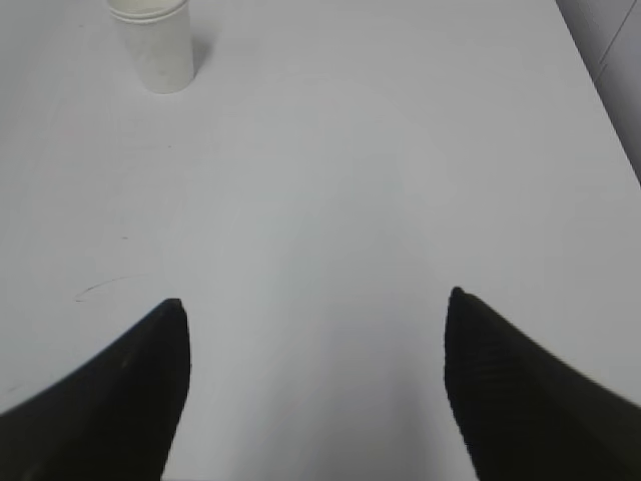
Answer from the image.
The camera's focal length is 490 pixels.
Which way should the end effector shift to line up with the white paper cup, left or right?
left

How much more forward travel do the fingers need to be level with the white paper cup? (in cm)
36

